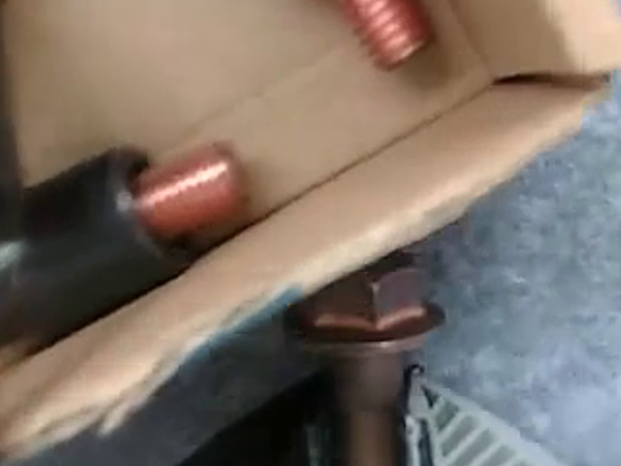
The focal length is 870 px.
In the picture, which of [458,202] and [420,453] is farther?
[420,453]

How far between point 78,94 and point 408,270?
52 millimetres

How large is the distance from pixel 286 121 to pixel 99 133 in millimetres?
26

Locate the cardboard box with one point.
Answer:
(358, 193)

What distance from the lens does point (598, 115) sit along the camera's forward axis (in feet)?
0.386

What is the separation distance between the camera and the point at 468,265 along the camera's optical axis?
0.407 ft

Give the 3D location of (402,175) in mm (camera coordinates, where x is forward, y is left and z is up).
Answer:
(88, -9, 6)

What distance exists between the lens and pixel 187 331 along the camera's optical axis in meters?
0.076

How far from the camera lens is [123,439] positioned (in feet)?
0.449

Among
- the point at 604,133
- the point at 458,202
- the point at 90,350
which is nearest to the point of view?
the point at 458,202

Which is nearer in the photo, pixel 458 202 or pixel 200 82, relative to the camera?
pixel 458 202

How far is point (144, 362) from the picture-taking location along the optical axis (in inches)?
3.06

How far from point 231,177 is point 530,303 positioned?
0.046 meters

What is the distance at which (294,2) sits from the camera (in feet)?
0.388

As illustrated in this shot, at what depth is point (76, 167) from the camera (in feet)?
0.384

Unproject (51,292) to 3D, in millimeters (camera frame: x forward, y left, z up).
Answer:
(112, 32, -7)

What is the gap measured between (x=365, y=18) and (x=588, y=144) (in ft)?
0.119

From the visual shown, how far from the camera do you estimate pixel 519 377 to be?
0.126 m
